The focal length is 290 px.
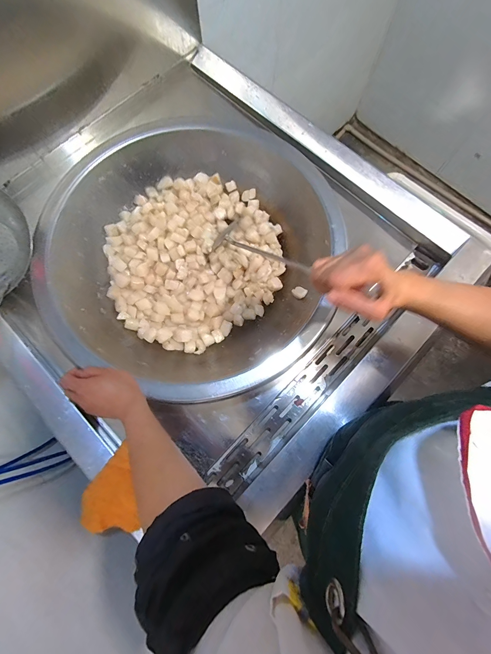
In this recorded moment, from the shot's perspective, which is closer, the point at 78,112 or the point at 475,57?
the point at 78,112

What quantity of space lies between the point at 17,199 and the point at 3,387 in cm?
41.5

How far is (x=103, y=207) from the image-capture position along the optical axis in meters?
0.636

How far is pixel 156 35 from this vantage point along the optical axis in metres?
0.653

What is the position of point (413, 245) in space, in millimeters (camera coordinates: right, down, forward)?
(355, -172, 613)

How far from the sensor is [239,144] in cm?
62.1

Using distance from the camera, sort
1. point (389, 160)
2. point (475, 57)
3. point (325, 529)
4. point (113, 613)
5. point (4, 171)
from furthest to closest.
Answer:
point (389, 160) > point (475, 57) > point (4, 171) > point (113, 613) > point (325, 529)

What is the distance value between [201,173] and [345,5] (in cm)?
130.2

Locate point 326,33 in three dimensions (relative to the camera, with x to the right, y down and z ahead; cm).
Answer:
(38.3, -139.2, 137.8)

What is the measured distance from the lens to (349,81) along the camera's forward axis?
1.620 m

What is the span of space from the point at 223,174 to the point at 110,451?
0.623m

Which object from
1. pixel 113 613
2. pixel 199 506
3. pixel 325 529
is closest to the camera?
pixel 325 529

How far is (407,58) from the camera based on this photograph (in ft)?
4.398

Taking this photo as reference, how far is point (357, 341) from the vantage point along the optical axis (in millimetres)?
556

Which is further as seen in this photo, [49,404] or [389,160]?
[389,160]

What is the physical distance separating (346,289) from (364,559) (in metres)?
0.238

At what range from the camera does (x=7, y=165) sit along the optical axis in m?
0.599

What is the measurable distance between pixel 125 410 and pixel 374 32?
1.891 meters

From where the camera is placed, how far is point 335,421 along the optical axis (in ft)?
1.567

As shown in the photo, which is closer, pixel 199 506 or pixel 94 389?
pixel 199 506

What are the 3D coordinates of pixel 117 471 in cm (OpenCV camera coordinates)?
(-19.8, 22.4, 45.0)

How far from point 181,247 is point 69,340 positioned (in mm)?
294

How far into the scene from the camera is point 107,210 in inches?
25.30
